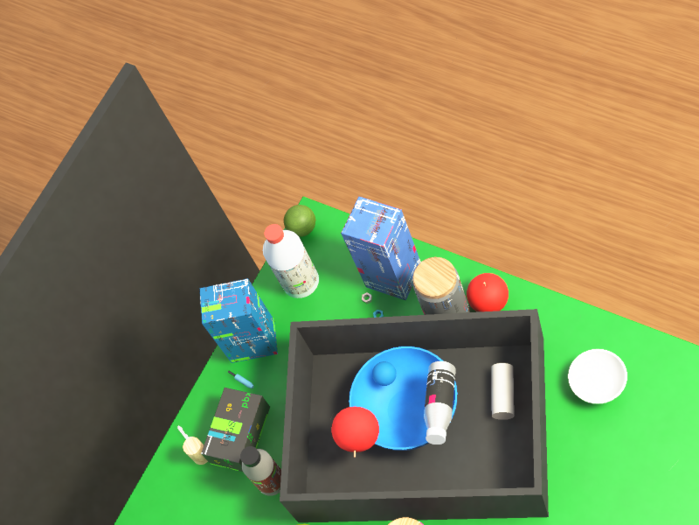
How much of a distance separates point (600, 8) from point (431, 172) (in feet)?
1.974

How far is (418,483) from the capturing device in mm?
2209

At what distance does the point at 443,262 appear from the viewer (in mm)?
2206

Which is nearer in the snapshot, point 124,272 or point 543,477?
point 543,477

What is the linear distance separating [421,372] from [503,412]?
15.9 centimetres

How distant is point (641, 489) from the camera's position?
213.3 cm

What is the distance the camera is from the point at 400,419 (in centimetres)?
226.0

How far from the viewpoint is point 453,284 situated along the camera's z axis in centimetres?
219.1

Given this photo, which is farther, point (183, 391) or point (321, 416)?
point (183, 391)

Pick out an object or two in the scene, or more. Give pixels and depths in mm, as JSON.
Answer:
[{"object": "cylinder", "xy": [194, 450], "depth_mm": 2262}, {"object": "box", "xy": [235, 428], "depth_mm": 2262}]

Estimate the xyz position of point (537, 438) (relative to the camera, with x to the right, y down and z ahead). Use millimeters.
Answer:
(283, 265, 2079)

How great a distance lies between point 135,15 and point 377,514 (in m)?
1.979

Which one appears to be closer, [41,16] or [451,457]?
[451,457]

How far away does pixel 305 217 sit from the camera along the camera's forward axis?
7.927ft

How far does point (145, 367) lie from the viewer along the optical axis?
276.8 centimetres

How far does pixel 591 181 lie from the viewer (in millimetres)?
3209

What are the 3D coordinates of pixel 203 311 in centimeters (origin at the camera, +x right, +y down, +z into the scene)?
(-23.7, 7.8, 223.8)

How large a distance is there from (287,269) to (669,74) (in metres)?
1.389
